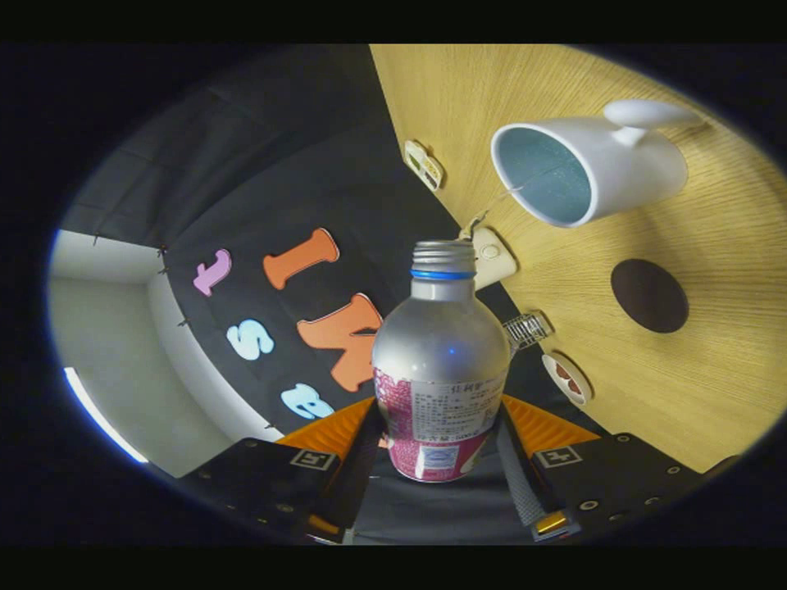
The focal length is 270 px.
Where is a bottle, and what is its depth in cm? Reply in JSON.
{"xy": [441, 355], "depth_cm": 9.8}
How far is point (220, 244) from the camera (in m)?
0.723
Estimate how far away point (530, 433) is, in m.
0.097
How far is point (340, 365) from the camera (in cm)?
86.8
